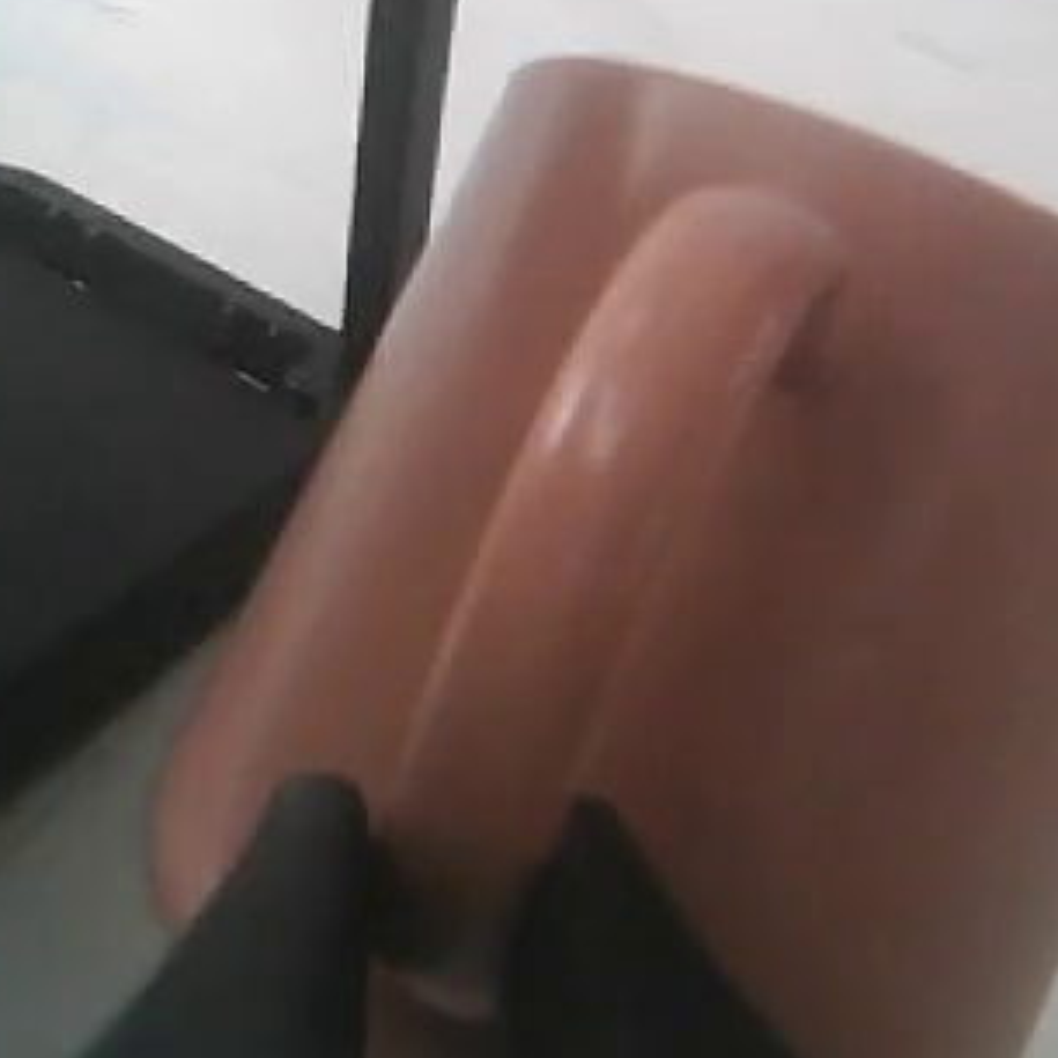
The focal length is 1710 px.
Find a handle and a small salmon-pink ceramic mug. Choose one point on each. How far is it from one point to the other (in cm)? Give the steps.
Handle: pixel (709, 306), depth: about 10.6 cm
Small salmon-pink ceramic mug: pixel (785, 497), depth: about 11.5 cm
Difference in the image plane: about 1.4 cm
Depth difference = 11.5 - 10.6 = 0.9 cm
Straight-line distance = sqrt(difference in the image plane^2 + depth difference^2) = sqrt(1.4^2 + 0.9^2) = 1.7 cm
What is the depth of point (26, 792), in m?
0.272
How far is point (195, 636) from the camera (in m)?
0.303
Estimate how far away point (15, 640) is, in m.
0.278
